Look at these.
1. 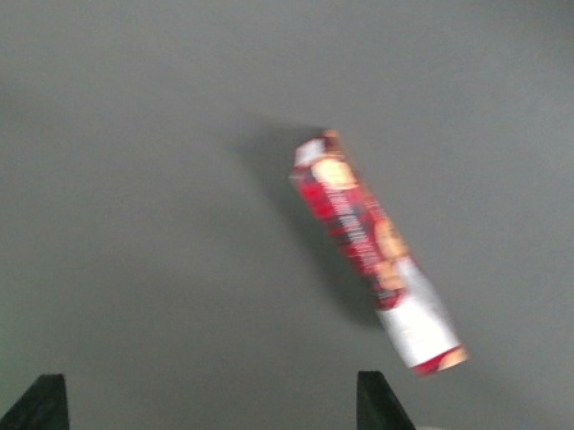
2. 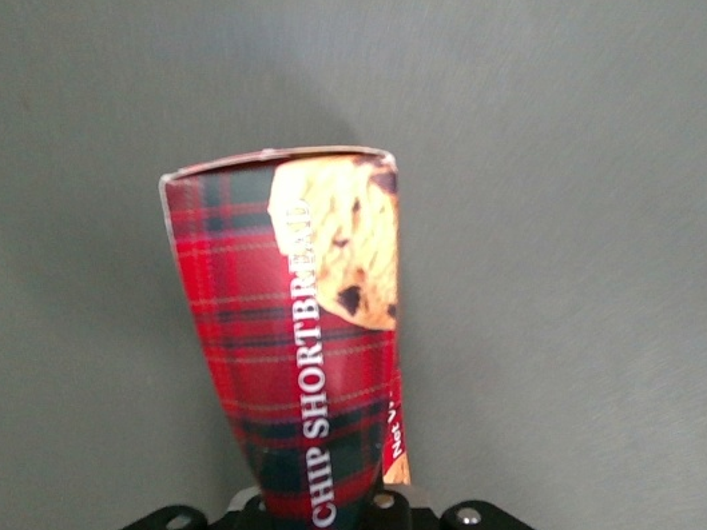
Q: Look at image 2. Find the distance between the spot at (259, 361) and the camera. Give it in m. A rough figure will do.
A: ~0.09 m
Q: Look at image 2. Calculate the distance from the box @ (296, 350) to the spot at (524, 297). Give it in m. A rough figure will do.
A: ~0.12 m
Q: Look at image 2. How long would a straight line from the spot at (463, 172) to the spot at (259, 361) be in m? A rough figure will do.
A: ~0.11 m
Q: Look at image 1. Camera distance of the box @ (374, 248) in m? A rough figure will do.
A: ~0.44 m
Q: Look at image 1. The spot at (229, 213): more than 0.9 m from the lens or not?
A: no
